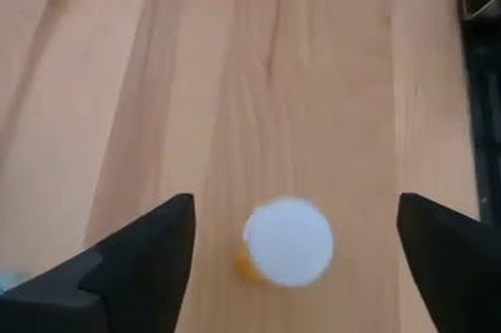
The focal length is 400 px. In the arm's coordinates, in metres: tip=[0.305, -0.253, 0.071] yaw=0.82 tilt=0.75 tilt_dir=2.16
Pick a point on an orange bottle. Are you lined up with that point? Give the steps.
Orange bottle: at (284, 242)
Going straight down, the gripper lands at: (281, 222)
Offset right in the picture ≈ 0.001 m
Offset up in the picture ≈ -0.006 m
Picture right, in the arm's axes = (cos(yaw), sin(yaw)) = (cos(0.82), sin(0.82)) = (0.682, 0.731)
Picture up, in the arm's axes = (-sin(yaw), cos(yaw)) = (-0.731, 0.682)
Move = offset right * picture right + offset up * picture up = 0.001 * (0.682, 0.731) + (-0.006) * (-0.731, 0.682) = (0.005, -0.003) m
Goal = tip + move = (0.305, -0.253) + (0.005, -0.003) = (0.310, -0.256) m
Length of the move = sqrt(0.005^2 + (-0.003)^2) = 0.006 m
Lined up (within 0.02 m)? 0.006 < 0.02, so yes
